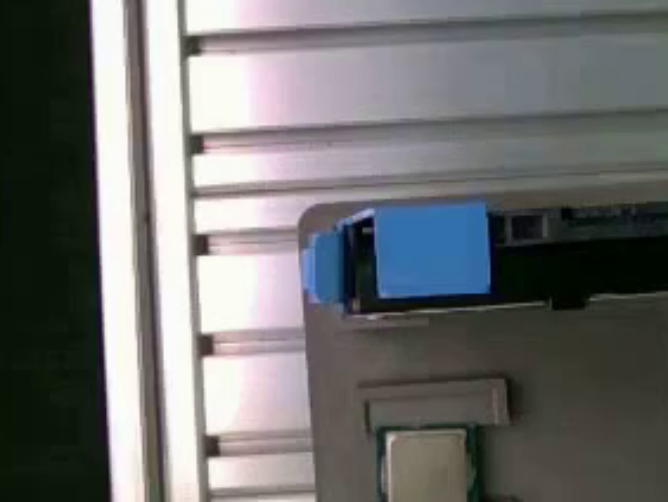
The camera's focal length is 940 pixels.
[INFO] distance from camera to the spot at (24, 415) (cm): 118
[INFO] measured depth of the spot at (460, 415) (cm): 31
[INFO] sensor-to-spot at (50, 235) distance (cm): 118
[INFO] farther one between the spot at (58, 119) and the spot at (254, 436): spot at (58, 119)
